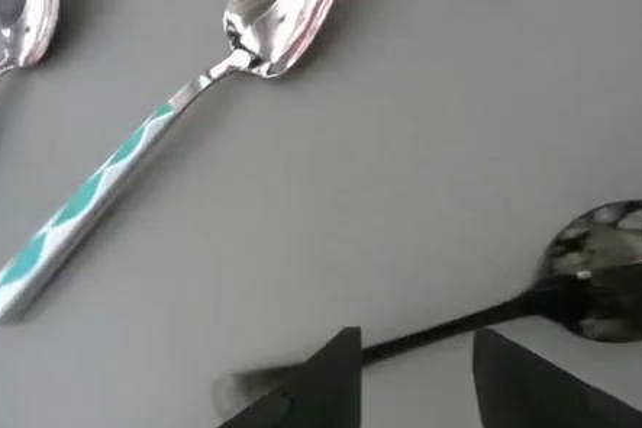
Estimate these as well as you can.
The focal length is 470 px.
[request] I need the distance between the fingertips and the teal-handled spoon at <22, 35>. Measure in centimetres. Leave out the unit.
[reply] 20.5
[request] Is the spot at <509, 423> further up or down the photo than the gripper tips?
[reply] down
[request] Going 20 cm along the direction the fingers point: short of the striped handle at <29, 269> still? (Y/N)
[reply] N
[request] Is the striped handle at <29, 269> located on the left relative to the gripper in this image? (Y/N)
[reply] Y
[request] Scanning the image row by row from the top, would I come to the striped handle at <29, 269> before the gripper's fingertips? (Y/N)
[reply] Y
